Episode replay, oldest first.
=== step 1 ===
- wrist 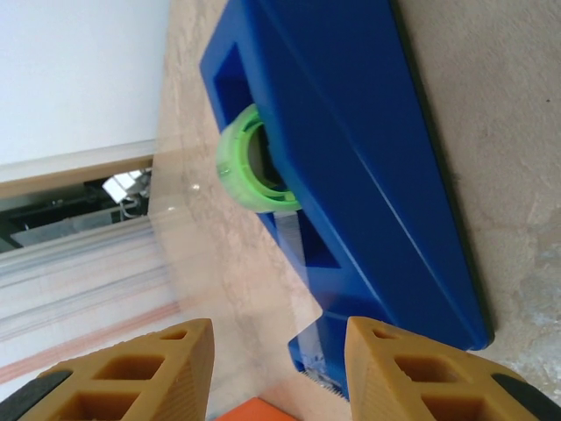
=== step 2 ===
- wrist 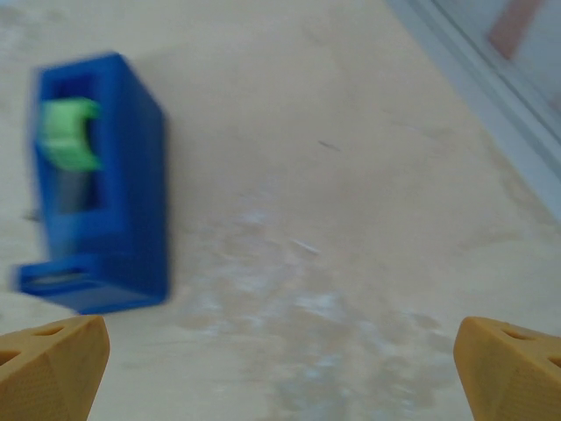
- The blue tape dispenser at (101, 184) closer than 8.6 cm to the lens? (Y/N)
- N.
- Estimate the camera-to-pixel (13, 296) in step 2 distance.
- Approx. 23.6 cm.
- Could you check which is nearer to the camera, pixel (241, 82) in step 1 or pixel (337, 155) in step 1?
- Pixel (337, 155) in step 1.
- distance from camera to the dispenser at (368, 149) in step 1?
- Approx. 11.8 cm.
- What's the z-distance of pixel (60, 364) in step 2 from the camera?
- Approx. 7.7 cm.
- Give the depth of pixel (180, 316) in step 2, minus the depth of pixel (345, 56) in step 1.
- 9.9 cm.
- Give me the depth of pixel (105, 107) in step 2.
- Approx. 19.8 cm.
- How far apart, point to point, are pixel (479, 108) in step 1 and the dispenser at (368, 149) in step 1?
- Approx. 4.2 cm.
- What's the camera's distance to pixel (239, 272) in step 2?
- Approx. 22.3 cm.
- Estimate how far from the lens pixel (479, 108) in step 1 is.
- Approx. 12.0 cm.
